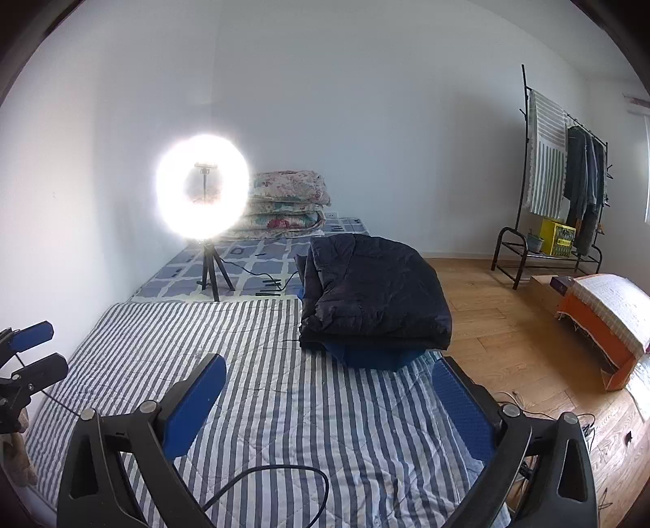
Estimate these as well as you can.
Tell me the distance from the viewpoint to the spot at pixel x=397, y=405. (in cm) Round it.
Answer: Close to 40 cm.
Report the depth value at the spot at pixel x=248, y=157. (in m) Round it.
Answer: It's about 1.53 m away.
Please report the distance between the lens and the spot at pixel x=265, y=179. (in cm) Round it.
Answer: I'd say 116 cm.
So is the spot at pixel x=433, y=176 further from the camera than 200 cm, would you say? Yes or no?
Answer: No
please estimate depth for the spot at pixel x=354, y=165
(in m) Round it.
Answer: Somewhere near 1.61 m.
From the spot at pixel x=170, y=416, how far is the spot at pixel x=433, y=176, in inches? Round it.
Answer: The distance is about 78 in.
